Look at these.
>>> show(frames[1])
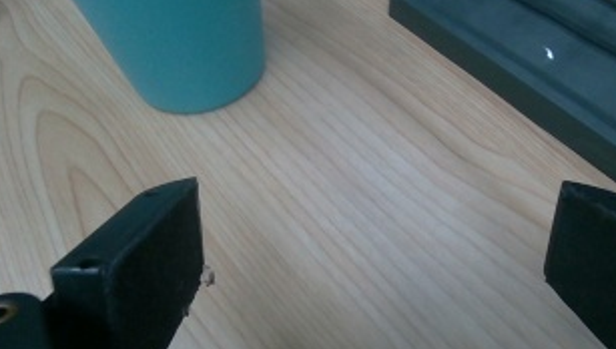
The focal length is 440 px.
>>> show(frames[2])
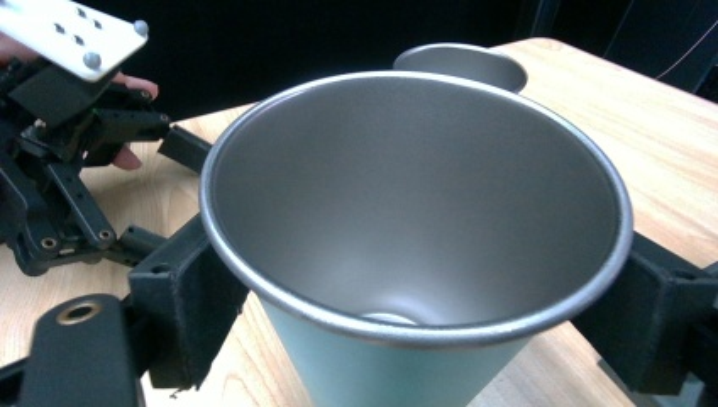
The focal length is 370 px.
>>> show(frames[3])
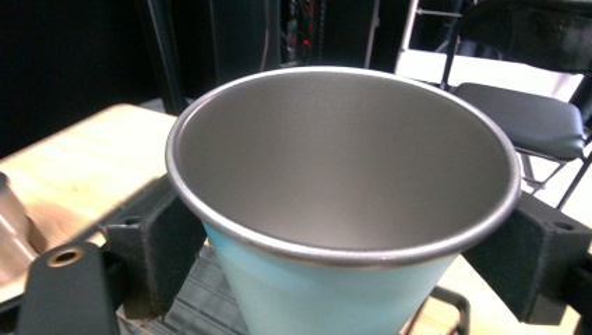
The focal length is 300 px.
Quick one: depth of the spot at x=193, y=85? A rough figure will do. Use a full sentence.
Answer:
The z-distance from the camera to the spot at x=193, y=85 is 146 centimetres.
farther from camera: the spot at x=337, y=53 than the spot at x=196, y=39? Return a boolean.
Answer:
True
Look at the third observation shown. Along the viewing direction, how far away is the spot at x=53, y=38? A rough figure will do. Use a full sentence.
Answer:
Looking through the camera, the spot at x=53, y=38 is about 100 centimetres away.
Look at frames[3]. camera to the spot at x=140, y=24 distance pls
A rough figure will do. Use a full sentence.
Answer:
From where the picture was taken, the spot at x=140, y=24 is about 130 centimetres away.
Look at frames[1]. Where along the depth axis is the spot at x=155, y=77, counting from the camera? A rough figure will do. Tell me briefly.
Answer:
The spot at x=155, y=77 is at a depth of 17 centimetres.
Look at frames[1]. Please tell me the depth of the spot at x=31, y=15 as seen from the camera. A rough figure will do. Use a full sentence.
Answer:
The picture puts the spot at x=31, y=15 at a depth of 24 centimetres.
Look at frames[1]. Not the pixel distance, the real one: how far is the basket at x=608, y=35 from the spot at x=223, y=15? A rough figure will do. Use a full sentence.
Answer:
The actual distance between the basket at x=608, y=35 and the spot at x=223, y=15 is close to 14 centimetres.
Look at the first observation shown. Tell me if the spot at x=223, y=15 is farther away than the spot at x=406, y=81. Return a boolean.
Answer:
False
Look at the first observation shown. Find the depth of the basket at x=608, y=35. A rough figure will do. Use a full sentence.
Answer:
Along the camera's viewing axis, the basket at x=608, y=35 is 16 centimetres out.
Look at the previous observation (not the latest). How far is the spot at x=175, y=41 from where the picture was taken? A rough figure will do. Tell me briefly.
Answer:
The scene depth at the spot at x=175, y=41 is 82 centimetres.
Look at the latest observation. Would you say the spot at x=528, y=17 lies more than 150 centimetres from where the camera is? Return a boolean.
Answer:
False
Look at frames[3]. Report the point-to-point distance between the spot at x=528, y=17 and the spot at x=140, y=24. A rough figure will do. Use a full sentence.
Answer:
Measured in 3D, the distance from the spot at x=528, y=17 to the spot at x=140, y=24 is 137 centimetres.
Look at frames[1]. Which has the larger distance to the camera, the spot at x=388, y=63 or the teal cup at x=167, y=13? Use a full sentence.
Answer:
Checking the spot at x=388, y=63 against the teal cup at x=167, y=13, the farther from the camera turns out to be the spot at x=388, y=63.
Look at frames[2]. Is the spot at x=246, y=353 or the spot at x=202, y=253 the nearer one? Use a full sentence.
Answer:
The nearer to the camera, of the spot at x=246, y=353 and the spot at x=202, y=253, is the spot at x=202, y=253.
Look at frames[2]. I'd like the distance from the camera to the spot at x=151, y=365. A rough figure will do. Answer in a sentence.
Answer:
The camera's distance to the spot at x=151, y=365 comes out to 6 centimetres.
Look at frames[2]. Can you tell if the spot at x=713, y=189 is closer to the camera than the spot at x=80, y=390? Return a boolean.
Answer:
False
